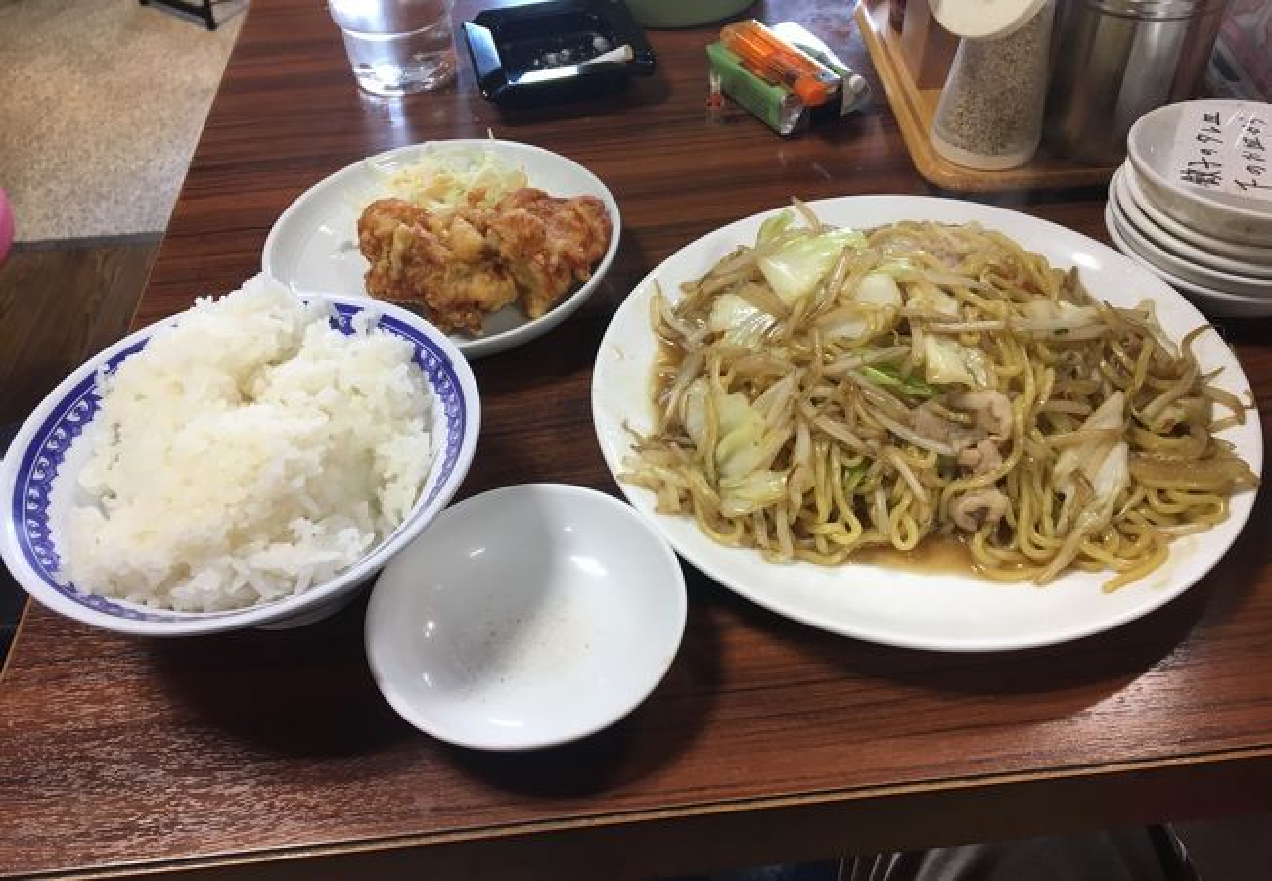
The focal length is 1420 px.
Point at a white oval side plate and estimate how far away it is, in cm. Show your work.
Pixel: (339, 257)
Edges: (265, 241), (621, 230)
Apparent span = sqrt((621 - 265)^2 + (241 - 230)^2) = 356 px
True span ≈ 17.2 cm
Depth = focal length * true span / apparent span = 1420 * 17.2 / 356 = 68.6 cm
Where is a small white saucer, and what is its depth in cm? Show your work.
Pixel: (527, 617)
Edges: (370, 664), (680, 574)
Apparent span = sqrt((680 - 370)^2 + (664 - 574)^2) = 323 px
True span ≈ 11.6 cm
Depth = focal length * true span / apparent span = 1420 * 11.6 / 323 = 51.0 cm
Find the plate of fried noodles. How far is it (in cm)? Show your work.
Pixel: (928, 425)
Edges: (593, 372), (1257, 472)
Apparent span = sqrt((1257 - 593)^2 + (472 - 372)^2) = 671 px
True span ≈ 26.0 cm
Depth = focal length * true span / apparent span = 1420 * 26.0 / 671 = 55.0 cm
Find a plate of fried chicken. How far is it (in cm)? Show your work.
Pixel: (454, 237)
Edges: (271, 233), (615, 241)
Apparent span = sqrt((615 - 271)^2 + (241 - 233)^2) = 344 px
True span ≈ 15.3 cm
Depth = focal length * true span / apparent span = 1420 * 15.3 / 344 = 63.2 cm
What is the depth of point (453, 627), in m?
0.511
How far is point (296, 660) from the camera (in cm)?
51.8
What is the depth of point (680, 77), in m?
0.820
